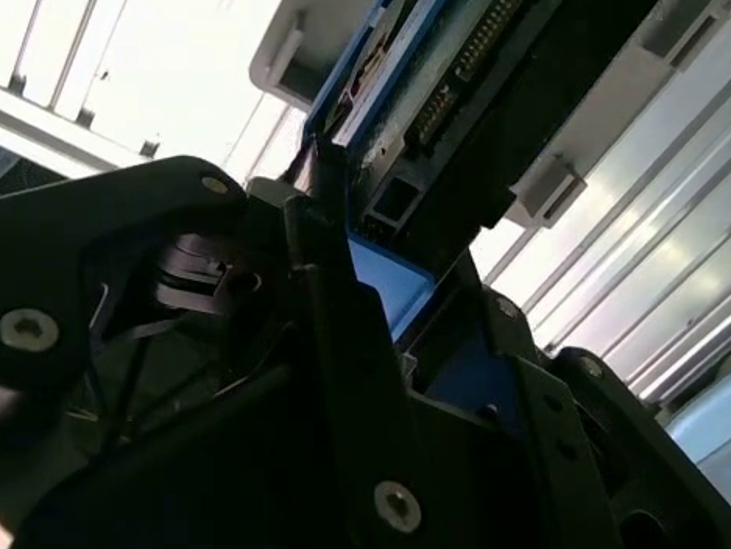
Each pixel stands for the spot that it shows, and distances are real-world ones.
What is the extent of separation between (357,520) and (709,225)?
43.1 centimetres

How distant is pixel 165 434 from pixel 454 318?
7.6 cm

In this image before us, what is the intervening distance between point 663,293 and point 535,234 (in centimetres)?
11.7

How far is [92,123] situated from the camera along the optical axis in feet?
1.151

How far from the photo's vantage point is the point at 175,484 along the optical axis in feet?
0.218

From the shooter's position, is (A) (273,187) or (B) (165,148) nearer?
(A) (273,187)

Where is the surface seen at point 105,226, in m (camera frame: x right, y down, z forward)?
(-0.038, -0.007, 0.088)

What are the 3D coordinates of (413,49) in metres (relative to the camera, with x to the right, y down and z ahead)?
(0.012, -0.055, 0.148)

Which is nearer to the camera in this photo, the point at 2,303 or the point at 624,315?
the point at 2,303

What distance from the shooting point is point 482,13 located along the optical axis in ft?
0.392

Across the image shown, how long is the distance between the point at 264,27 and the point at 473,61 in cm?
23.7

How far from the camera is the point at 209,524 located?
0.065m

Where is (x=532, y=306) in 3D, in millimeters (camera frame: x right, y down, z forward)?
(119, 22, 451)

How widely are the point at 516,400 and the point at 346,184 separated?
6.5cm

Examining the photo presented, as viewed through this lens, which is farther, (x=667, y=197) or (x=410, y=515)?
(x=667, y=197)

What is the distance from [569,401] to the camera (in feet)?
0.337

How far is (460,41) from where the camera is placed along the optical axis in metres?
0.124

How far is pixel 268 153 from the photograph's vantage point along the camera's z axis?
0.370 m

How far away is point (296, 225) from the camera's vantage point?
11.3 centimetres

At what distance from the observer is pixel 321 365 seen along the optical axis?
0.266ft

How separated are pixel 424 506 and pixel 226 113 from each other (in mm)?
320

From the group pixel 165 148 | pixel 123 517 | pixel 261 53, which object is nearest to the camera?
pixel 123 517

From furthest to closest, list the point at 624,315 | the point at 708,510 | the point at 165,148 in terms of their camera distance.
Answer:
1. the point at 624,315
2. the point at 165,148
3. the point at 708,510
